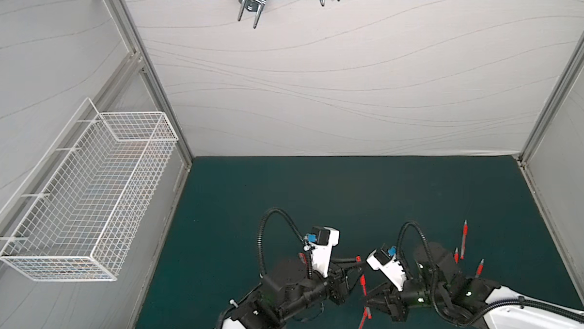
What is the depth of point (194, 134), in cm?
118.9
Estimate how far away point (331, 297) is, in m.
0.69
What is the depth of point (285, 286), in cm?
58.3
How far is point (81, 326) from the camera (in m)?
0.76
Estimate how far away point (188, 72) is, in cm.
100.8
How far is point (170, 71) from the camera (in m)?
1.01
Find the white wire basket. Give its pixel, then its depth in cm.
(81, 211), 70.0 cm
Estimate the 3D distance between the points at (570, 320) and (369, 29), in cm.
77.5
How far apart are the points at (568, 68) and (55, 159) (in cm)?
126.4
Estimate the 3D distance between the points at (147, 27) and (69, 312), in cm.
69.7
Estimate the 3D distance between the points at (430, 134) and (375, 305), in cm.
66.6
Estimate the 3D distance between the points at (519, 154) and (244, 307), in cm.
108.8
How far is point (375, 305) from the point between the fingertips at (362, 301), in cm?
3.4
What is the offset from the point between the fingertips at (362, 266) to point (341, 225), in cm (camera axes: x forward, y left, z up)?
-4.7, 4.4, 9.2
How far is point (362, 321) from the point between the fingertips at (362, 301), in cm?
12.1
